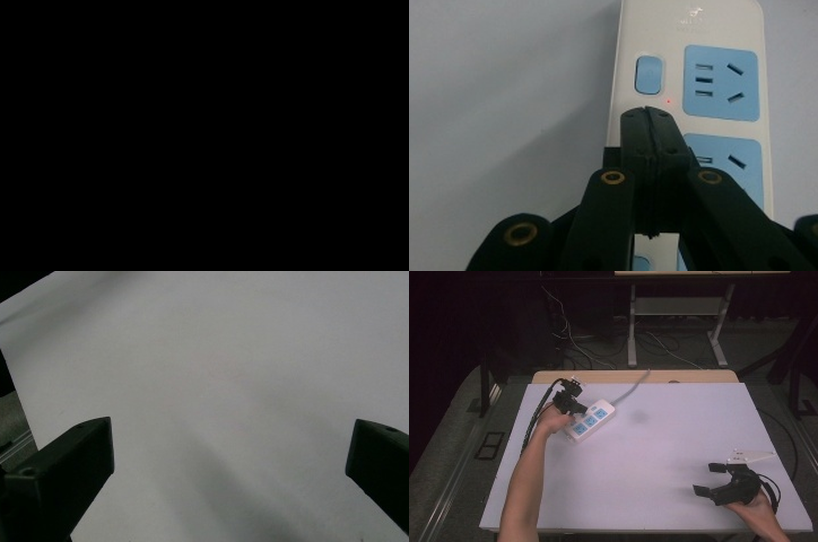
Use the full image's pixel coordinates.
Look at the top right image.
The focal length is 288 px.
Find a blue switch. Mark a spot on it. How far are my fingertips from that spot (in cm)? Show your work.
Where the fingertips would meet: pixel (642, 132), depth ≈ 11.4 cm
Blue switch: pixel (648, 74), depth ≈ 12.7 cm
Ahead = object depth - fingertip depth = 12.7 - 11.4 = 1.3 cm
Right of the fingertips ≈ 0.4 cm
Down from the fingertips ≈ -2.5 cm
Total distance = √(ahead² + right² + down²) = √(1.3² + 0.4² + (-2.5)²) = 2.8 cm
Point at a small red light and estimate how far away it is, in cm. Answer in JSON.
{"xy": [668, 100], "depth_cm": 12.4}
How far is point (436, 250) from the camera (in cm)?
13.2
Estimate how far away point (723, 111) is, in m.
0.12
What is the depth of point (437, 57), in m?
0.16
